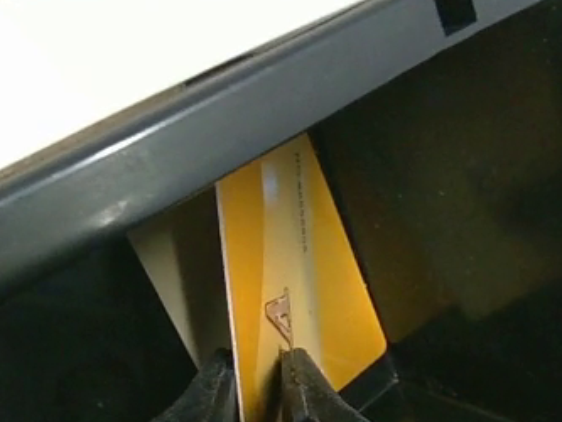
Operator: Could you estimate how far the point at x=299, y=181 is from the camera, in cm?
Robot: 16.3 cm
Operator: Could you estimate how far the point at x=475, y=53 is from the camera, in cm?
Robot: 12.2 cm
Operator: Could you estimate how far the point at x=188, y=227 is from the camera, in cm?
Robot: 15.3 cm
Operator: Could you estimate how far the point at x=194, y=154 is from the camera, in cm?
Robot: 7.0 cm
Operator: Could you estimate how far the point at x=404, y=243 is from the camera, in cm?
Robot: 16.2 cm
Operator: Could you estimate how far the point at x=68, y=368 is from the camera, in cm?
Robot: 14.1 cm
